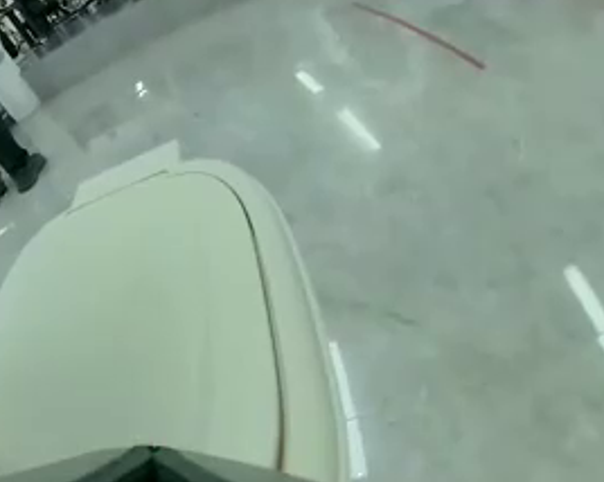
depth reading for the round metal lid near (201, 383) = No round metal lid in view
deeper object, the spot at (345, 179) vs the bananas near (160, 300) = Bananas not visible
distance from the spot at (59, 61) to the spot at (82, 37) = 0.27 m
